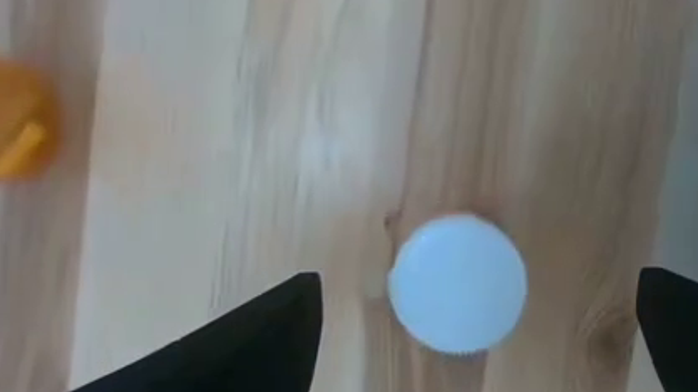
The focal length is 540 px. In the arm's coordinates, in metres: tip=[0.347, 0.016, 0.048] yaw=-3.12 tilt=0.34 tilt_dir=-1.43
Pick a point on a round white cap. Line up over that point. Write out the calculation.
Round white cap: at (456, 282)
Going straight down, the gripper lands at: (477, 294)
Gap right in the image ~ -0.005 m
Gap up in the image ~ 0.005 m
Image right, in the arm's axes = (cos(yaw), sin(yaw)) = (cos(-3.12), sin(-3.12)) = (-1.000, -0.022)
Image up, in the arm's axes = (-sin(yaw), cos(yaw)) = (0.022, -1.000)
Move = gap right * image right + gap up * image up = -0.005 * (-1.000, -0.022) + 0.005 * (0.022, -1.000) = (0.005, -0.005) m
Goal = tip + move = (0.347, 0.016) + (0.005, -0.005) = (0.352, 0.011) m
Distance to move = sqrt(0.005**2 + (-0.005)**2) = 0.007 m
Already lined up (within 0.02 m)? 0.007 < 0.02, so yes
